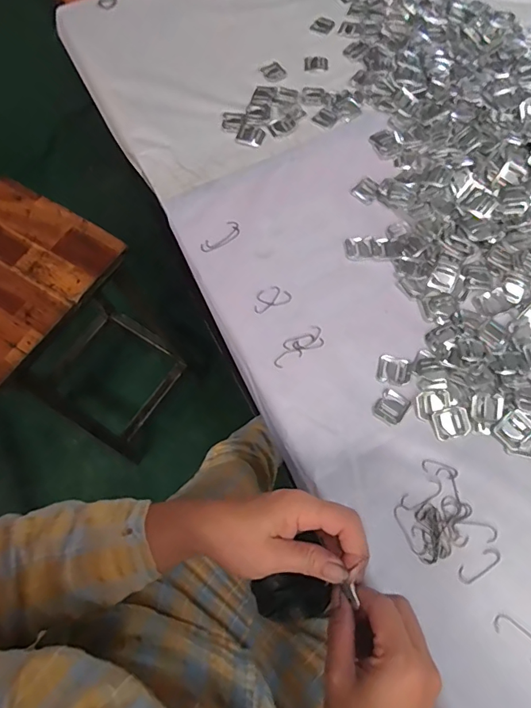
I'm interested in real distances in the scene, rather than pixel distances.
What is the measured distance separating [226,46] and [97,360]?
0.917 m

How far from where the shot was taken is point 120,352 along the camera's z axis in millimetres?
1376

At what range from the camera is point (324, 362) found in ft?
1.621

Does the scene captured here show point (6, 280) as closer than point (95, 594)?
No

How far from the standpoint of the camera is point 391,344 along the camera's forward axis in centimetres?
49.4

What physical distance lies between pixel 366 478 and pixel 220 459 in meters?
0.418

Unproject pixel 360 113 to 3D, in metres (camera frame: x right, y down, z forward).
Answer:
(0.131, -0.328, 0.627)

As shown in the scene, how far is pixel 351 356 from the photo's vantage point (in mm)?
494

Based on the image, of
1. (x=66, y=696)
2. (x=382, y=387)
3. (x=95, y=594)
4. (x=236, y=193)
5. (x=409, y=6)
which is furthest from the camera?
(x=409, y=6)

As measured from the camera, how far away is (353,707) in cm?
27.1

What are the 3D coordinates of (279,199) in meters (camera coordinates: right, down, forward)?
(0.018, -0.192, 0.577)

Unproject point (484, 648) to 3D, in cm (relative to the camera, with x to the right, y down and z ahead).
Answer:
(18.8, 25.3, 38.2)

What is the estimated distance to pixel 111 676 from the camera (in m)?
0.274

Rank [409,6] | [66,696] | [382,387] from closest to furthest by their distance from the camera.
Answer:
[66,696] → [382,387] → [409,6]

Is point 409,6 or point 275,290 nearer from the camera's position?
point 275,290

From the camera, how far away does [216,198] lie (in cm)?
58.6

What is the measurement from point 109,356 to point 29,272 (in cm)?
62.6

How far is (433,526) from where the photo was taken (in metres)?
0.420

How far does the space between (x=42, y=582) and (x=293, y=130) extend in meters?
0.578

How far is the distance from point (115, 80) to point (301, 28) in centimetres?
29.0

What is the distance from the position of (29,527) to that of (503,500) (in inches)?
16.15

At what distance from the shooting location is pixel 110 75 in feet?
2.236

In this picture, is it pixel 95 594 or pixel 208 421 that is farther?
pixel 208 421
